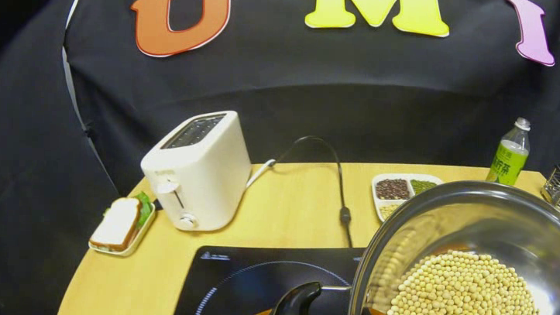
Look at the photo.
depth reading for the surface at (269, 226):
40.0 cm.
d(the toaster at (200, 171), the surface at (156, 90)):
40.7 cm.
the surface at (383, 264) vs the toaster at (200, 171) nearer:
The surface at (383, 264).
the surface at (338, 258) depth estimate:
26.4 cm.
